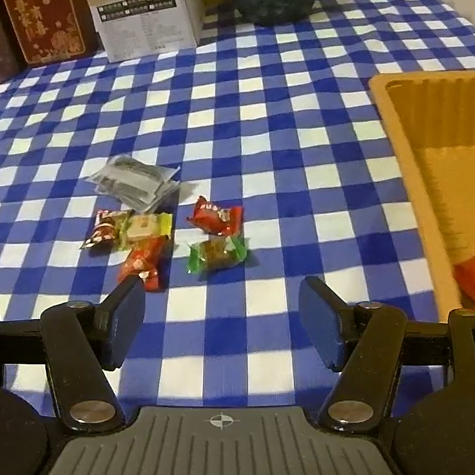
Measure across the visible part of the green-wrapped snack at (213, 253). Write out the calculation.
Actual span ≈ 4.1 cm
Endpoints: (189, 259), (245, 246)
Span in the image = sqrt((245 - 189)^2 + (259 - 246)^2) = 57 px
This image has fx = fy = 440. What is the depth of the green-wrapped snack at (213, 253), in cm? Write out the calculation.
Depth = focal length * actual span / span in the image = 440 * 4.1 / 57 = 31.6 cm
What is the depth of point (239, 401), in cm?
24.1
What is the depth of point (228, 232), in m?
0.34
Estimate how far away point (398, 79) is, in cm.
34.6
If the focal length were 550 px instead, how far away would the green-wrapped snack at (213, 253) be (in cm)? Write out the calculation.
Depth = focal length * actual span / span in the image = 550 * 4.1 / 57 = 39.6 cm
